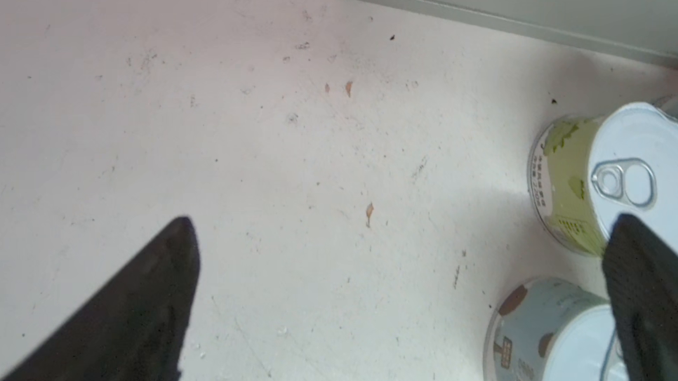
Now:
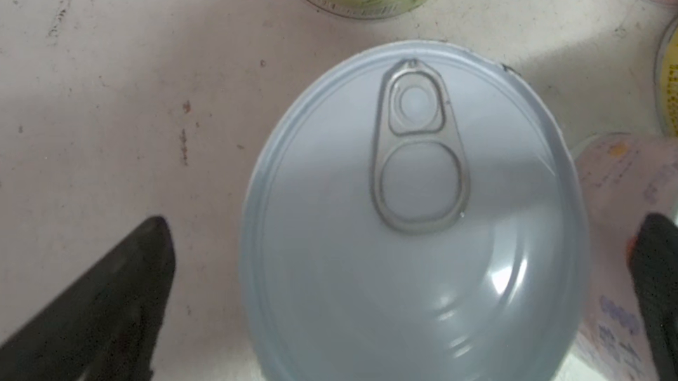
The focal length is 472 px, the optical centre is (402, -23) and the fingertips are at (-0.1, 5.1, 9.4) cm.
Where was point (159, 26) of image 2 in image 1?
[463, 197]
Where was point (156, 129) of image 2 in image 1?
[446, 258]
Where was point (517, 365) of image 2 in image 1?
out of view
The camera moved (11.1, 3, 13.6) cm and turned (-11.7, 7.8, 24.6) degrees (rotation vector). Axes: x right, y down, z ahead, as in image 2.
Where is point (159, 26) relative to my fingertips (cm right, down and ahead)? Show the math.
Match in image 1: (463, 197)
Lens distortion: small
With the camera's turn undone = (463, 197) rotated by (11.7, -7.8, -24.6) degrees = (458, 60)
Disparity in x = 458 - 159 = 299 px
Pixels from centre = 458 - 402 = 56 px
Depth = (focal length · move right - pixels from centre · move ahead) / disparity = (472 · 11.1 - 56 · 13.6) / 299 = (5239.2 - 761.6) / 299 = 4477.6 / 299 = 15.0 cm
Right of the camera ≈ -7.7 cm
Down from the camera ≈ 1.4 cm
Offset = (right, down, depth) - fingertips = (-7.7, 1.4, 15.0) - (-0.1, 5.1, 9.4) = (-7.6, -3.7, 5.6) cm
Between the fingers? no
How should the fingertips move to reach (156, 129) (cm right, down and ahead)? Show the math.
Match in image 1: (446, 258)
Lens distortion: small
With the camera's turn undone = (446, 258) rotated by (11.7, -7.8, -24.6) degrees = (465, 114)
Disparity in x = 465 - 156 = 309 px
Pixels from centre = 465 - 402 = 63 px
Depth = (focal length · move right - pixels from centre · move ahead) / disparity = (472 · 11.1 - 63 · 13.6) / 309 = (5239.2 - 856.8) / 309 = 4382.4 / 309 = 14.2 cm
Right of the camera ≈ -7.4 cm
Down from the camera ≈ 4.3 cm
Offset = (right, down, depth) - fingertips = (-7.4, 4.3, 14.2) - (-0.1, 5.1, 9.4) = (-7.3, -0.8, 4.8) cm
Between the fingers? no
